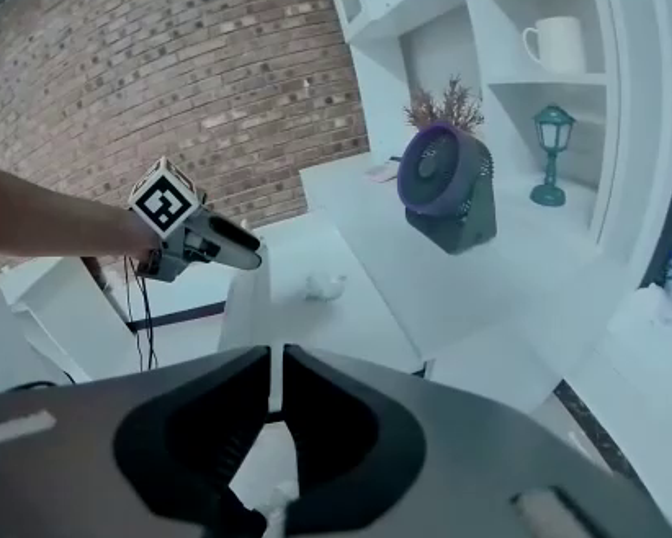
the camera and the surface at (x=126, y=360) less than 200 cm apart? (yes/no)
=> Yes
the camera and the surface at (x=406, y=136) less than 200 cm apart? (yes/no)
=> Yes
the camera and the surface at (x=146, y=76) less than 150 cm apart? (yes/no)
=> Yes
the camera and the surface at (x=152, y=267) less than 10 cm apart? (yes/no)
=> No
